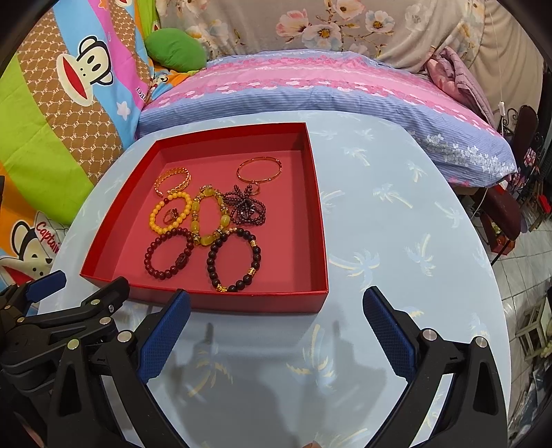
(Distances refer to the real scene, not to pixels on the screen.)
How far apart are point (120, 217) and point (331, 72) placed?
2.497ft

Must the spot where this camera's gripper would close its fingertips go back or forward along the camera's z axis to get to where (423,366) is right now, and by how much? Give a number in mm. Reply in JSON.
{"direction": "back", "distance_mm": 84}

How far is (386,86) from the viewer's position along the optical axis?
0.501 m

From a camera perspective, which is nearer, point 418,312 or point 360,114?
point 418,312

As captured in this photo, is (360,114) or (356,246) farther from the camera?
(360,114)

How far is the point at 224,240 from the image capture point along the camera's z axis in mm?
218

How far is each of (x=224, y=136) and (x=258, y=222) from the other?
15.7 centimetres

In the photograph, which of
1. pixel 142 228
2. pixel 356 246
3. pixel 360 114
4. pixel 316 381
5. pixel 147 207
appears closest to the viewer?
pixel 316 381

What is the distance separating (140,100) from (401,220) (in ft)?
2.378

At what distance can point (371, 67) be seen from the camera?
2.417 ft

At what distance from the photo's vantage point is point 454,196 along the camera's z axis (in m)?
0.240

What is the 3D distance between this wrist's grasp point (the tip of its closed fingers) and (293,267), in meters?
0.069

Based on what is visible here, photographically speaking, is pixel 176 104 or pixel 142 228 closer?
pixel 142 228

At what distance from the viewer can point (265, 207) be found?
24.4cm

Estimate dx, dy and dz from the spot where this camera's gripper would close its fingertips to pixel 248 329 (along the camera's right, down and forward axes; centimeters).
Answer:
(-2.5, 4.6, 3.7)

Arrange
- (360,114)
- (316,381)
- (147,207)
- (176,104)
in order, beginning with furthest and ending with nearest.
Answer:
(176,104) → (360,114) → (147,207) → (316,381)

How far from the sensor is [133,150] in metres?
0.399

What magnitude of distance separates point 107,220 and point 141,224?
0.054m

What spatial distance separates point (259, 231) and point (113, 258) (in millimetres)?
185

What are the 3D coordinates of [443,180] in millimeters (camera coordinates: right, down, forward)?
(270, -85, 263)

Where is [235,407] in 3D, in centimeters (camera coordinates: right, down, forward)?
(-3.3, 13.9, 12.5)

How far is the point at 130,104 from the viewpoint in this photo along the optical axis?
413mm

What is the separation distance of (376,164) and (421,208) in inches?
3.86

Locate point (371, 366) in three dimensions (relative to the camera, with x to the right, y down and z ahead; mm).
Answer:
(76, 109, 137)

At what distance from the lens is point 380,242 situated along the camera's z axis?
0.205 meters

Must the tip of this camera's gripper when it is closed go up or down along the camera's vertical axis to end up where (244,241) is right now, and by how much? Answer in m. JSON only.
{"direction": "up", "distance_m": 0.027}

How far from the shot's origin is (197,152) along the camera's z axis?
0.310m
